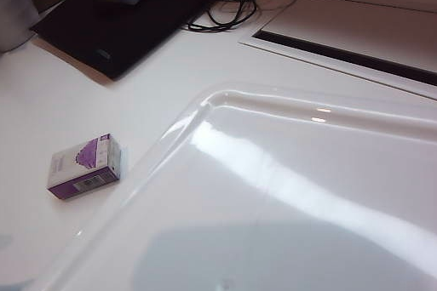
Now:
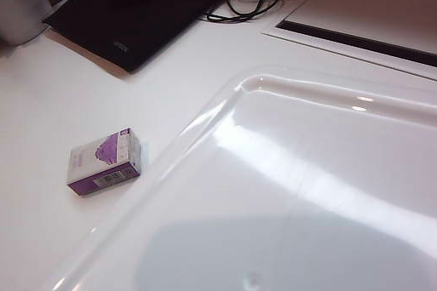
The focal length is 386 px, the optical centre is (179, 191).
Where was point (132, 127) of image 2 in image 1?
[112, 133]
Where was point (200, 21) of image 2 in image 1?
[181, 30]
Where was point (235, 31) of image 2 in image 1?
[214, 40]
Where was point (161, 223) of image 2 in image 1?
[138, 225]
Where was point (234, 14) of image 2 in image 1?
[214, 24]
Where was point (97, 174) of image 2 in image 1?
[77, 178]
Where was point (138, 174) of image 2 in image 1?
[117, 178]
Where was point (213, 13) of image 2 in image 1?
[194, 22]
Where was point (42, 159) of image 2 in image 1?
[25, 164]
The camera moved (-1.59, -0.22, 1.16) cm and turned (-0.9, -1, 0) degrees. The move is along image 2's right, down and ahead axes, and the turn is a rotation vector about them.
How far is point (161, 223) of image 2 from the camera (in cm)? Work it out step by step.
In image 1: (138, 225)
Lens distortion: small
With the camera's turn undone = (138, 225) rotated by (0.9, 1, 0) degrees = (145, 219)
Parallax in x = 145 - 161 = -16 px
Pixels from centre = 145 - 179 = -34 px
Depth = (focal length * move right - pixels from centre * move ahead) / parallax = (386 * (-1.59) - (-34) * 1.16) / (-16) = (-613.74 - (-39.44)) / (-16) = -574.3 / (-16) = 35.9 cm
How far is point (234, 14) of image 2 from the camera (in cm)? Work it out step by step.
In image 1: (214, 24)
Lens distortion: small
With the camera's turn undone = (214, 24) rotated by (0.9, 1, 0) degrees = (221, 16)
Parallax in x = 221 - 234 = -13 px
Pixels from centre = 221 - 179 = 42 px
Depth = (focal length * move right - pixels from centre * move ahead) / parallax = (386 * (-1.59) - 42 * 1.16) / (-13) = (-613.74 - 48.72) / (-13) = -662.46 / (-13) = 51.0 cm
